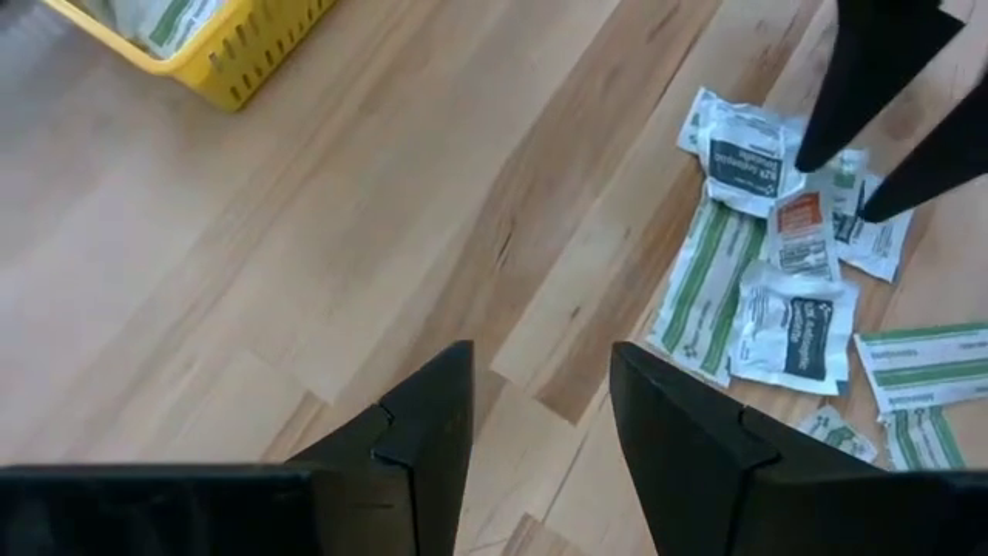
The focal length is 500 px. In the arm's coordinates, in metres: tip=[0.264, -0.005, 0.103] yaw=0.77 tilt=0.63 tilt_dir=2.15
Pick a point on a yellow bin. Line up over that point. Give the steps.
Yellow bin: pixel (224, 62)
Where the gripper would land: (487, 393)
Gap right in the image ≈ -0.107 m
Gap up in the image ≈ 0.121 m
Image right, in the arm's axes = (cos(yaw), sin(yaw)) = (cos(0.77), sin(0.77)) = (0.718, 0.696)
Image up, in the arm's axes = (-sin(yaw), cos(yaw)) = (-0.696, 0.718)
Move = gap right × image right + gap up × image up = -0.107 × (0.718, 0.696) + 0.121 × (-0.696, 0.718) = (-0.161, 0.012) m
Target = tip + move = (0.264, -0.005) + (-0.161, 0.012) = (0.103, 0.007) m
Distance to move = √((-0.161)² + 0.012²) = 0.161 m
Lined up before the move (within 0.02 m)? 0.161 ≥ 0.02, so no
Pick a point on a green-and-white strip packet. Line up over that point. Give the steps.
Green-and-white strip packet: pixel (923, 363)
Where the gripper would land: (487, 393)
Gap right in the image ≈ 0.200 m
Gap up in the image ≈ 0.014 m
Image right, in the arm's axes = (cos(yaw), sin(yaw)) = (cos(0.77), sin(0.77)) = (0.718, 0.696)
Image up, in the arm's axes = (-sin(yaw), cos(yaw)) = (-0.696, 0.718)
Move = gap right × image right + gap up × image up = 0.200 × (0.718, 0.696) + 0.014 × (-0.696, 0.718) = (0.134, 0.149) m
Target = tip + move = (0.264, -0.005) + (0.134, 0.149) = (0.398, 0.144) m
Distance to move = √(0.134² + 0.149²) = 0.200 m
Lined up before the move (within 0.02 m)? 0.200 ≥ 0.02, so no
